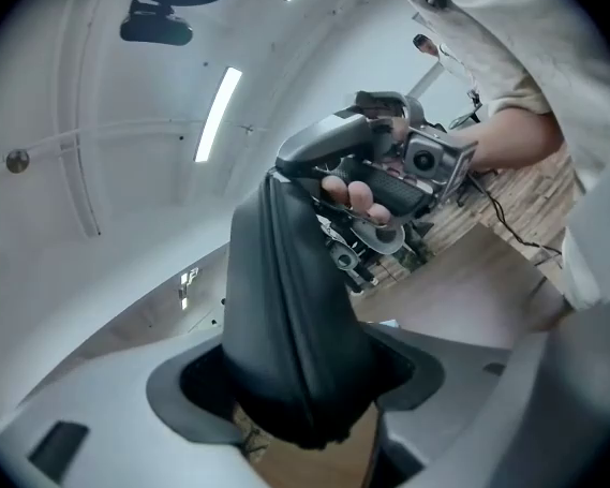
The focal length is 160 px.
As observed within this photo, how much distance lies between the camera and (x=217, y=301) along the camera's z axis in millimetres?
4775

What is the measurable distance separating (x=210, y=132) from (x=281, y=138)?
144.7cm

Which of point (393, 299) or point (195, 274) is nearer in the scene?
point (393, 299)

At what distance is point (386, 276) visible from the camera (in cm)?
213.8

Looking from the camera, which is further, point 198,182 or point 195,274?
point 195,274

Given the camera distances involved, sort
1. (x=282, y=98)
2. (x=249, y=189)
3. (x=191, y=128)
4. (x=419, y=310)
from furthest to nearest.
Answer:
(x=249, y=189), (x=282, y=98), (x=191, y=128), (x=419, y=310)

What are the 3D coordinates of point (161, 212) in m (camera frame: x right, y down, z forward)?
(-2.452, -0.547, 2.199)

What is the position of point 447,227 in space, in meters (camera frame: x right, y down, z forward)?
(1.792, -0.209, 1.670)

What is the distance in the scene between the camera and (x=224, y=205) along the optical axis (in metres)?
3.231

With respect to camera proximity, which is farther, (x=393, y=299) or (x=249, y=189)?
(x=249, y=189)

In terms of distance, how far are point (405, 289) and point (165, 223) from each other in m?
3.168

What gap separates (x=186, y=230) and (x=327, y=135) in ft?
9.934

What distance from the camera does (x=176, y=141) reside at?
1712 millimetres

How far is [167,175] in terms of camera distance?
201.0 cm

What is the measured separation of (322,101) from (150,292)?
3.771 metres

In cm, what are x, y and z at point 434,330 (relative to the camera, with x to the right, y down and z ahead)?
(32.6, 21.5, 31.5)

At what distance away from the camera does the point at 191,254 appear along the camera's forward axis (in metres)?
2.211

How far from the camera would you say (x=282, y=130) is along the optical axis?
2585 millimetres

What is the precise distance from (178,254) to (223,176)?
1.833 m

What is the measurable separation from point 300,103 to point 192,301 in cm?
603.2

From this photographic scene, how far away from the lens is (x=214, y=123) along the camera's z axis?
4.916ft

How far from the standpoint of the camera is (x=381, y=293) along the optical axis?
2.099 feet

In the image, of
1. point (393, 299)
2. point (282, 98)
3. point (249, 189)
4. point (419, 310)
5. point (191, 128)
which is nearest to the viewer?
point (419, 310)
